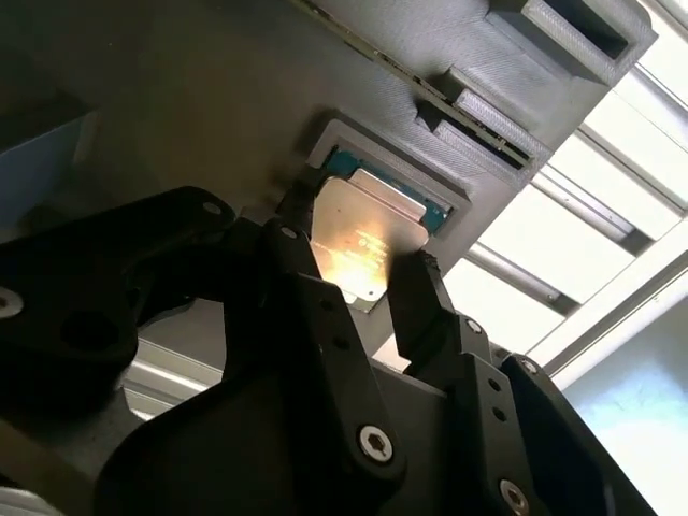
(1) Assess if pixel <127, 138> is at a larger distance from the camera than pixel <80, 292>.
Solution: Yes.
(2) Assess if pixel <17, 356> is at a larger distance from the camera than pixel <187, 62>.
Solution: No.
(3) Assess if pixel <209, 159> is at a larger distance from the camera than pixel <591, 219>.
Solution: No.
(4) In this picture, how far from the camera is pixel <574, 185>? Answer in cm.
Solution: 16.6
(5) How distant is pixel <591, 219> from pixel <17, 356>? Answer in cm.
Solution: 19.0
